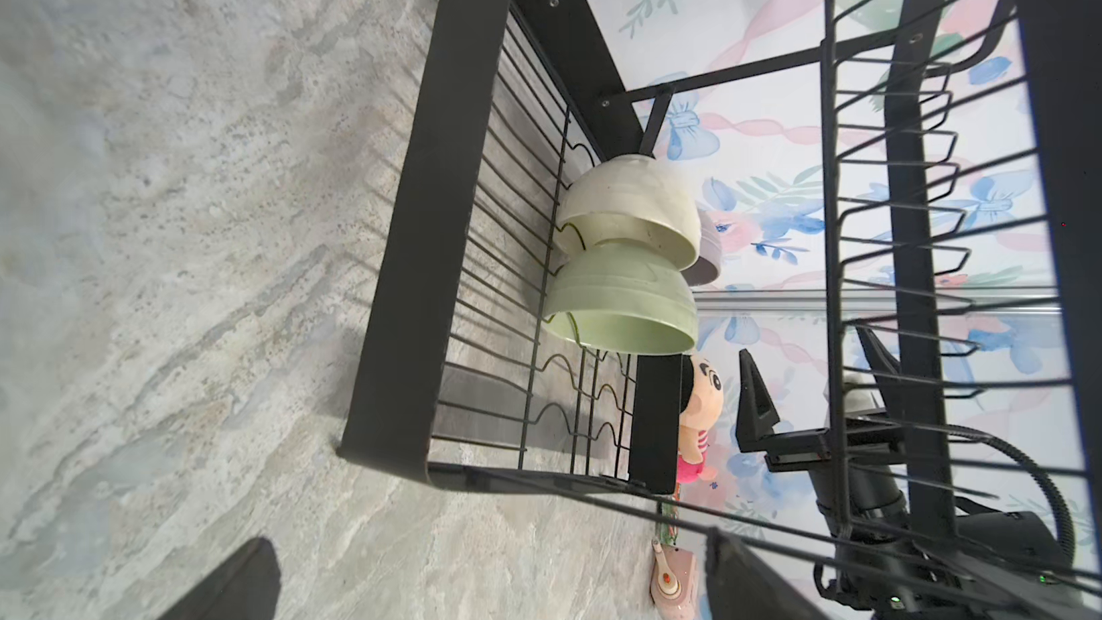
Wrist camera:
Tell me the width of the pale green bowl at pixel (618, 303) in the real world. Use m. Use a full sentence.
A gripper closing on the pale green bowl at pixel (618, 303) needs an opening of about 0.097 meters.
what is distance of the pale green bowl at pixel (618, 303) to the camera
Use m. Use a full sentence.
The photo places the pale green bowl at pixel (618, 303) at a depth of 0.287 meters.
